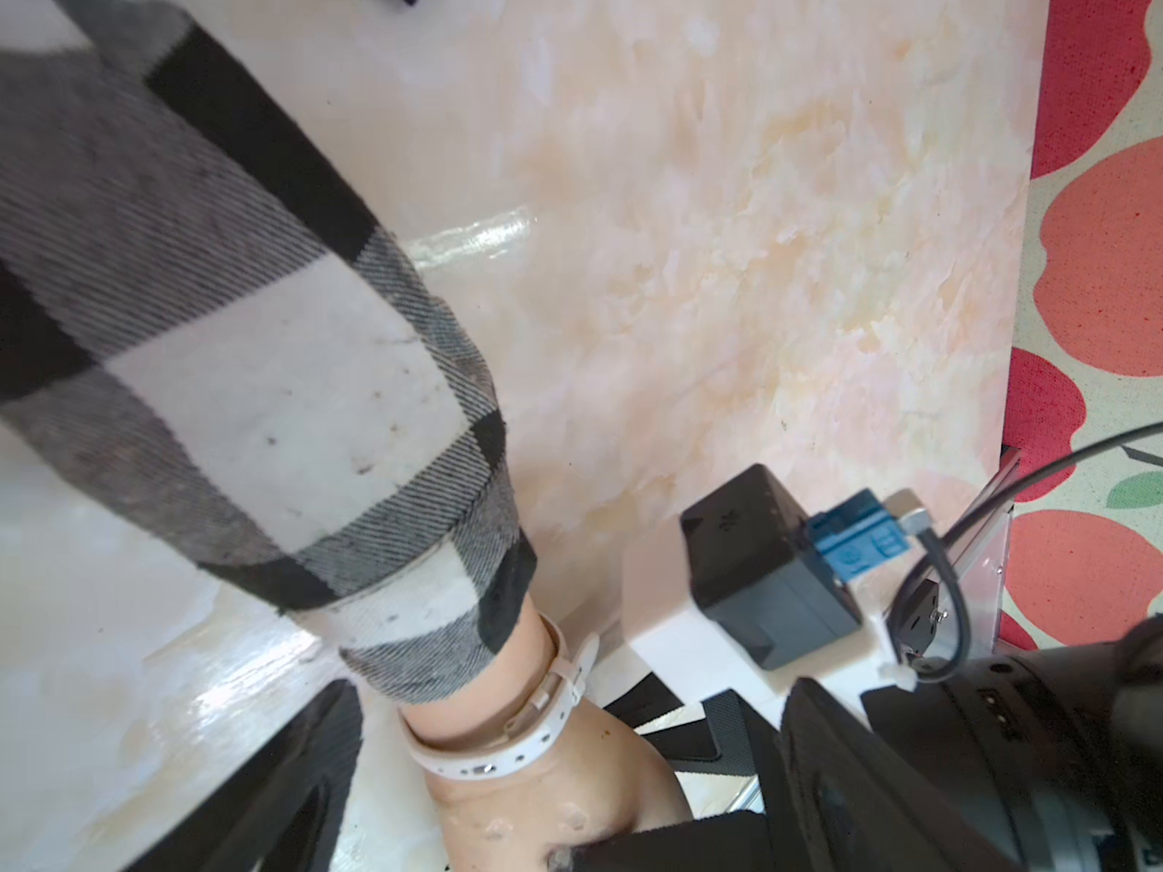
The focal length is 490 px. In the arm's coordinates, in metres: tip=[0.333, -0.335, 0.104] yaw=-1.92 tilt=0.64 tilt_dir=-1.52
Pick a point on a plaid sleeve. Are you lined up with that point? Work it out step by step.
Plaid sleeve: at (245, 388)
Where the gripper would land, going straight down: (511, 624)
Error right in the picture ~ -0.045 m
Error up in the picture ~ 0.059 m
Picture right, in the arm's axes = (cos(yaw), sin(yaw)) = (cos(-1.92), sin(-1.92)) = (-0.342, -0.940)
Picture up, in the arm's axes = (-sin(yaw), cos(yaw)) = (0.940, -0.342)
Move = error right * picture right + error up * picture up = -0.045 * (-0.342, -0.940) + 0.059 * (0.940, -0.342) = (0.071, 0.022) m
New position = tip + move = (0.333, -0.335) + (0.071, 0.022) = (0.404, -0.313) m
Length of the move = sqrt(0.071**2 + 0.022**2) = 0.074 m
Lined up (within 0.02 m)? 0.074 >= 0.02, so no
